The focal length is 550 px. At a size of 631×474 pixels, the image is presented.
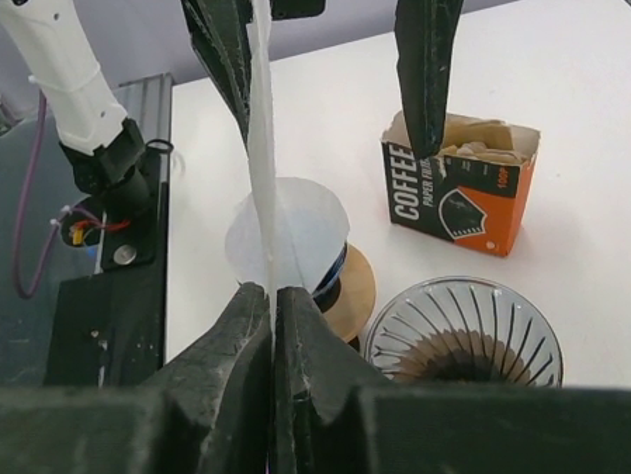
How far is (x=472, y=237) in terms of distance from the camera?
1.929 ft

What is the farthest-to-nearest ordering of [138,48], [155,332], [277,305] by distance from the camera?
[138,48], [155,332], [277,305]

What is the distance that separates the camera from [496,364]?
374mm

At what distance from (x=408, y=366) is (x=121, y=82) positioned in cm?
74.2

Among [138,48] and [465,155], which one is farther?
[138,48]

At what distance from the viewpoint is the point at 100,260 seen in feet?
2.216

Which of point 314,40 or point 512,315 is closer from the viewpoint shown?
point 512,315

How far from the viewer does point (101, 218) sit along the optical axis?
2.361 feet

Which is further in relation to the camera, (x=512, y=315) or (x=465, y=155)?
(x=465, y=155)

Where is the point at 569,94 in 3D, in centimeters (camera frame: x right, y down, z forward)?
(32.9, -18.4, 72.5)

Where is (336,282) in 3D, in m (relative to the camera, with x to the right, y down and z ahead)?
(0.017, 0.037, 0.462)

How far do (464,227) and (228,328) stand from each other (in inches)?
20.03

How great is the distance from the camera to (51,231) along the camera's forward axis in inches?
28.65

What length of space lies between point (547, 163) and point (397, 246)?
0.687 ft

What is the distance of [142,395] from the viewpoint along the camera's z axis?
32 mm

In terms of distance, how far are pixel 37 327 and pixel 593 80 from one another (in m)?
0.766

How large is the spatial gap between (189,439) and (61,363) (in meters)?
0.631

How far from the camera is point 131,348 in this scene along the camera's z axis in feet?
1.953

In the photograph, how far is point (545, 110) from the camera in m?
0.714

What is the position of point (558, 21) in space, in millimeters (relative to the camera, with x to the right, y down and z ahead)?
(358, -317, 820)

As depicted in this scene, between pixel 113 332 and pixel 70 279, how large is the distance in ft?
0.358

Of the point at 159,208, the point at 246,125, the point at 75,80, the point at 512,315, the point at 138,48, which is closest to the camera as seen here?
the point at 246,125

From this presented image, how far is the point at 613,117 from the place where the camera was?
0.688 meters
